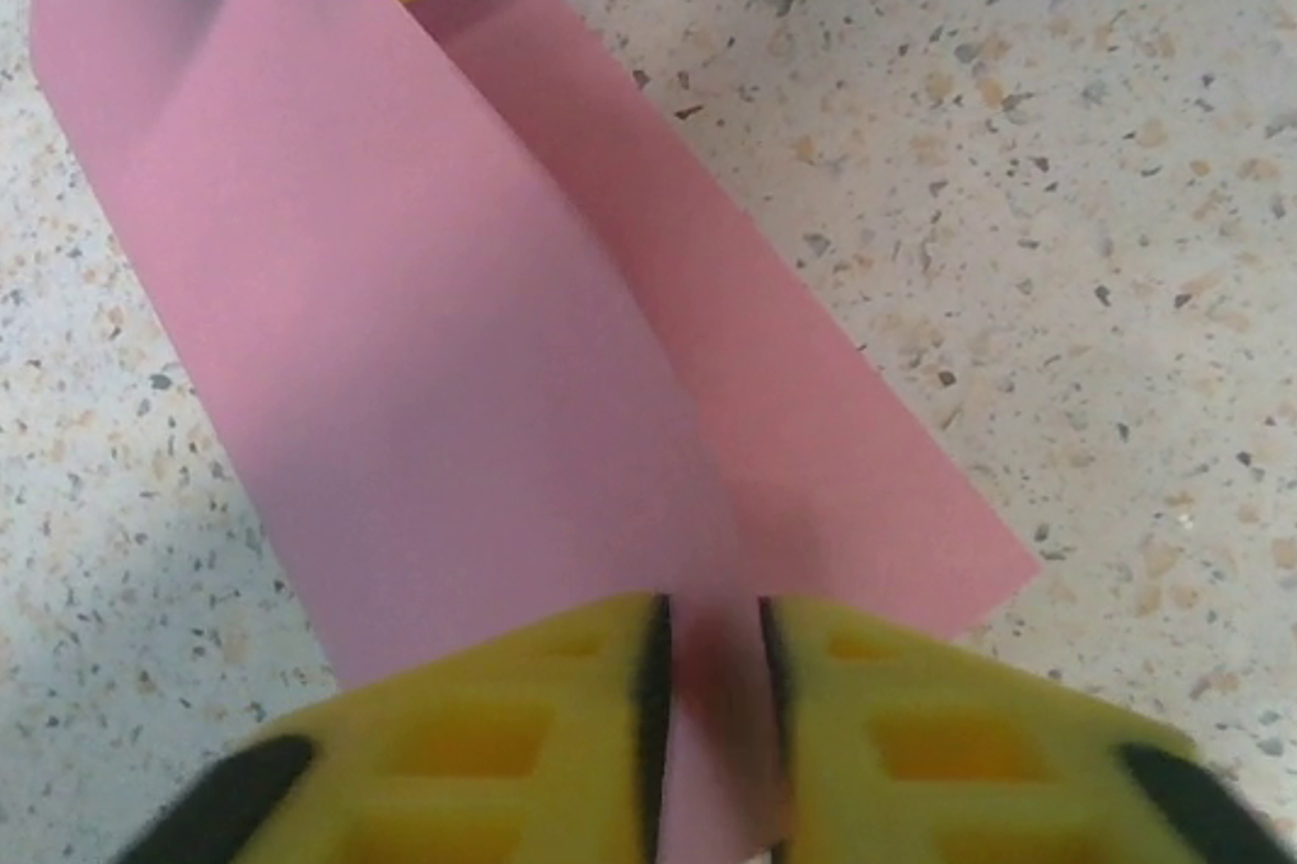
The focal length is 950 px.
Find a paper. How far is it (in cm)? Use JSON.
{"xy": [453, 463], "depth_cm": 13.3}
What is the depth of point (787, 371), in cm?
13.1
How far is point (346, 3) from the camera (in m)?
0.118
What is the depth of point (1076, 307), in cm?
12.0
